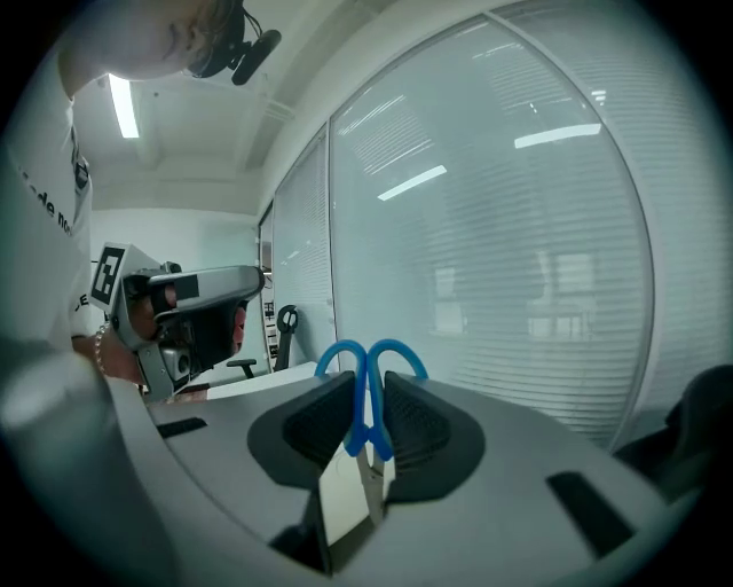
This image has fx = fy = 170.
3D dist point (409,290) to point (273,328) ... 230 cm
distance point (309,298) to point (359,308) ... 42 cm
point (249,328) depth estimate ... 200 cm
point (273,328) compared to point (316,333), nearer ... Point (316,333)
